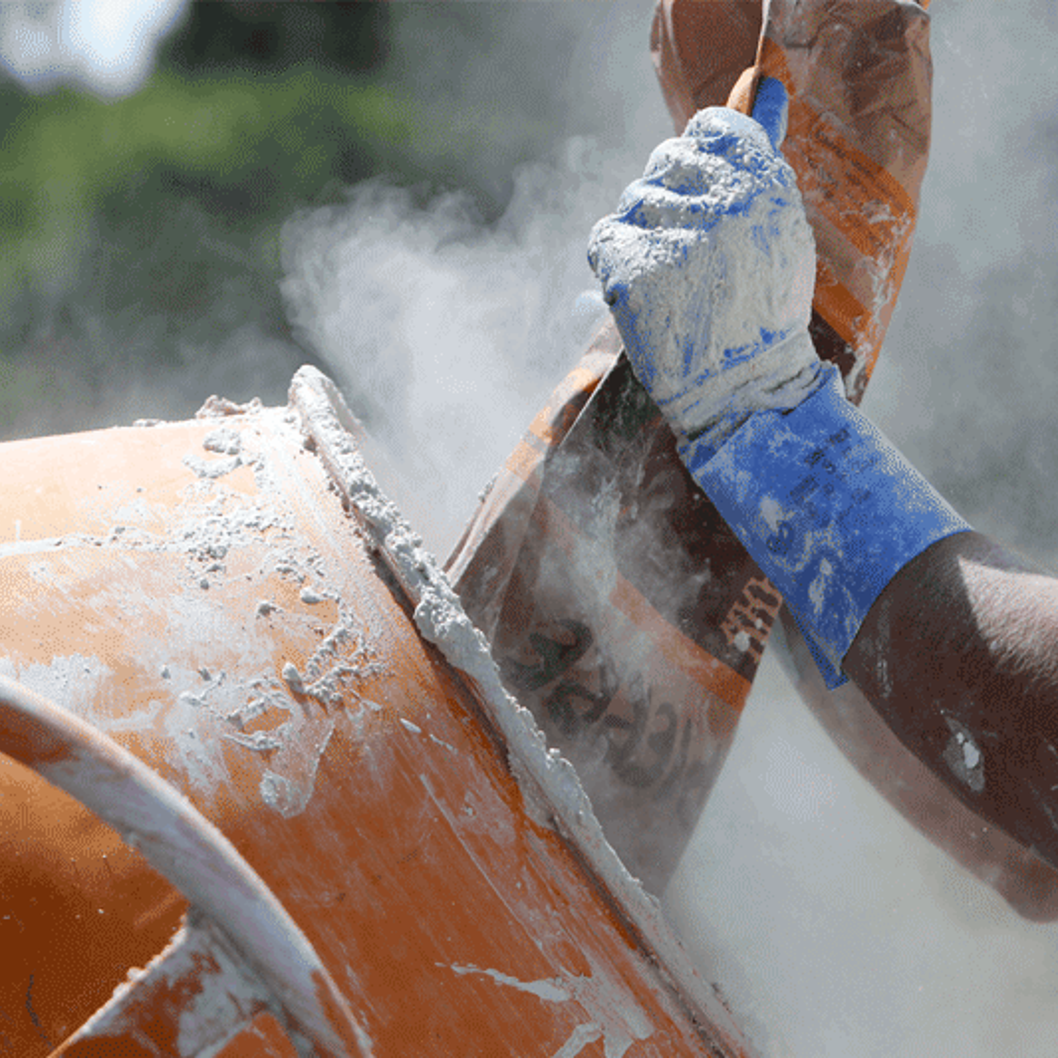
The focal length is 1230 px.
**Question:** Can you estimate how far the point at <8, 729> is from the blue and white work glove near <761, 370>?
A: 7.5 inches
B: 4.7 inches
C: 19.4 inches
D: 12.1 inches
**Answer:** D

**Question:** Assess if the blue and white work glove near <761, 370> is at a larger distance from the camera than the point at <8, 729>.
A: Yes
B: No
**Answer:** A

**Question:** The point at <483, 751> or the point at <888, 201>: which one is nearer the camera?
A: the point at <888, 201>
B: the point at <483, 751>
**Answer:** B

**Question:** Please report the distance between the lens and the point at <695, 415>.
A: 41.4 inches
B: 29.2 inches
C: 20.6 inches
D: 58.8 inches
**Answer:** C

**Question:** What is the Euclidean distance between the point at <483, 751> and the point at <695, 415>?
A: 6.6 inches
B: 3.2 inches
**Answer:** A

